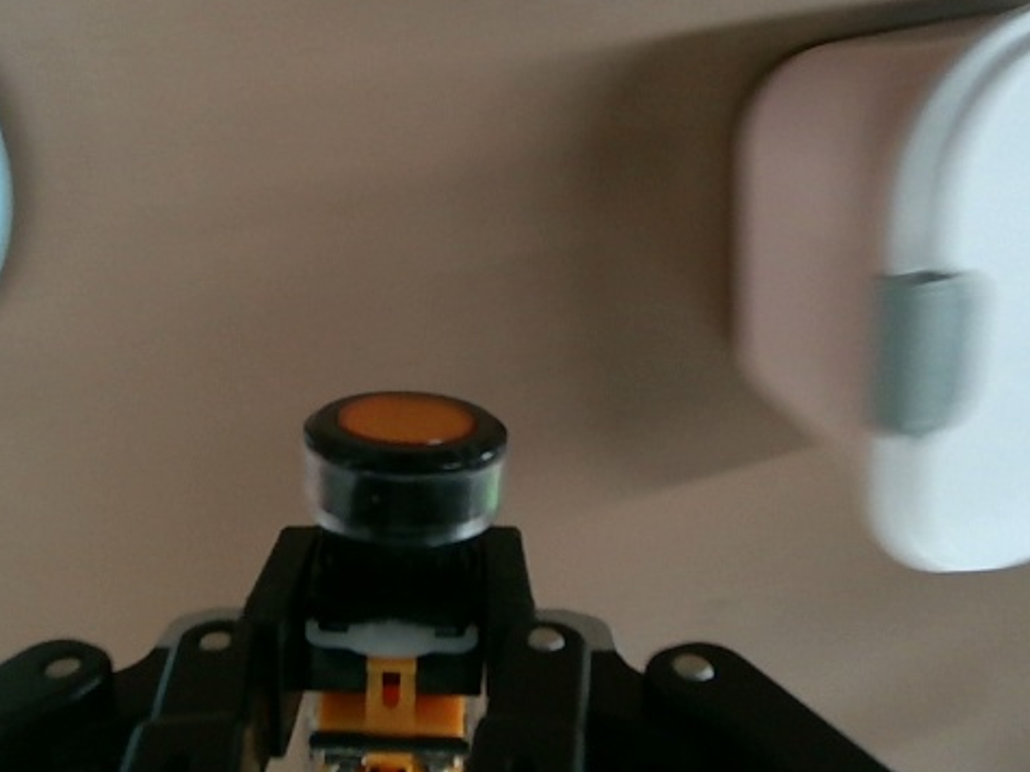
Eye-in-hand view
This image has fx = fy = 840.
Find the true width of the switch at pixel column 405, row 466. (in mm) Around 32 mm across.
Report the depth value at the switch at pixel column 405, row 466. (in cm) I'd estimate 12.9 cm.
